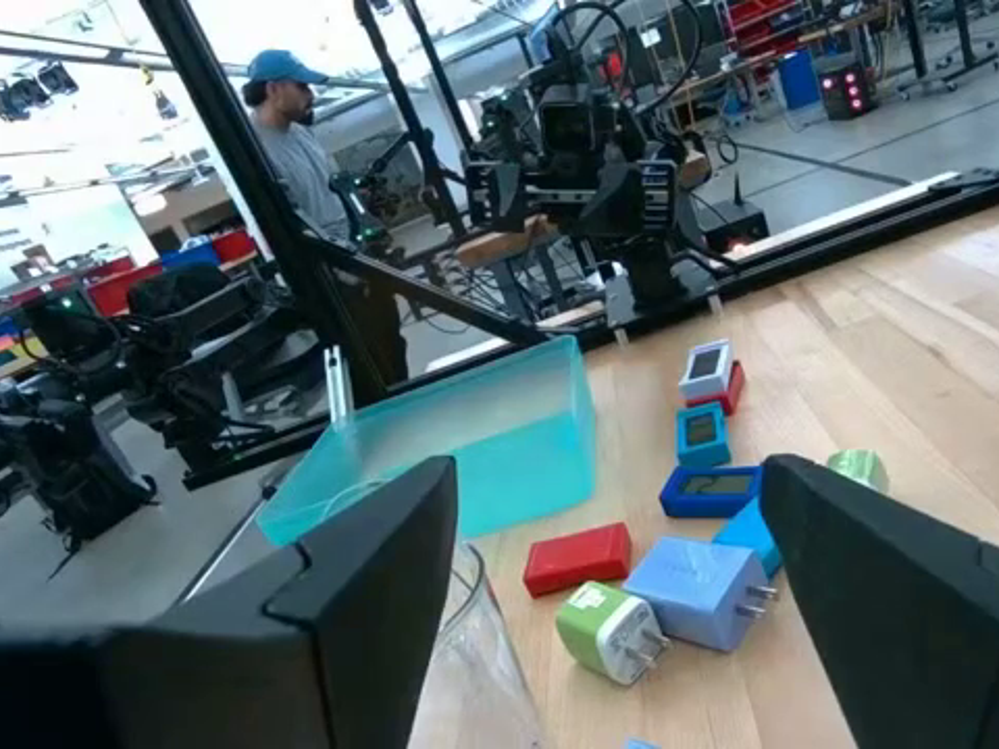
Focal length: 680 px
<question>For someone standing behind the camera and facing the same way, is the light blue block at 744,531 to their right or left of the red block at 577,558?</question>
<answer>right</answer>
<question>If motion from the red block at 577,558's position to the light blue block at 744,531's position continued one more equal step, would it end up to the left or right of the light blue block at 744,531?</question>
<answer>right</answer>
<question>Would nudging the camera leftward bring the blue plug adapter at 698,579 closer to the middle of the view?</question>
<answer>no</answer>
